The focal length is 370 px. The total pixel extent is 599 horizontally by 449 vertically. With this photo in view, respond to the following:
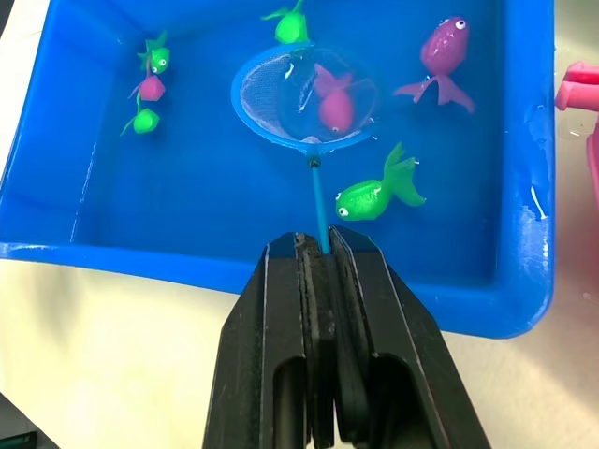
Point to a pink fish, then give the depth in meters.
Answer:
(335, 102), 0.173 meters

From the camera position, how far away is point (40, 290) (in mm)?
322

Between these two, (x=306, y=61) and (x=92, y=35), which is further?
(x=92, y=35)

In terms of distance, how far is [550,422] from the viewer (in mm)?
132

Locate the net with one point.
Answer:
[305, 98]

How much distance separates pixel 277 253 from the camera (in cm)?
7.8

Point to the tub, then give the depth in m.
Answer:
(85, 201), 0.277 m

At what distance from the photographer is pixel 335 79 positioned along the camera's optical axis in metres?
0.18

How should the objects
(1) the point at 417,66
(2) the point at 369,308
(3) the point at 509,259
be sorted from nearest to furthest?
(2) the point at 369,308
(3) the point at 509,259
(1) the point at 417,66

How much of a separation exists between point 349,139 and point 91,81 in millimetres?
224

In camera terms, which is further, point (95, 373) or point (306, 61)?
point (95, 373)

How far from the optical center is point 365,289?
6.6 cm

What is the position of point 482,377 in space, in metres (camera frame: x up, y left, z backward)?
(-0.063, -0.074, -0.146)

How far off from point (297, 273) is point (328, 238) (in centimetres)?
2.3

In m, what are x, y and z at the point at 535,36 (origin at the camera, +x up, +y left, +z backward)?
(0.055, -0.070, -0.107)

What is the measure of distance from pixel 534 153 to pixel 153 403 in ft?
0.80

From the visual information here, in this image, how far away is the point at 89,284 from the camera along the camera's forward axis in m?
0.28

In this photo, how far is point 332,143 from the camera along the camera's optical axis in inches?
6.23

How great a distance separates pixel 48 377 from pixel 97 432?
0.261 ft

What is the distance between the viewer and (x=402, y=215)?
0.16 metres
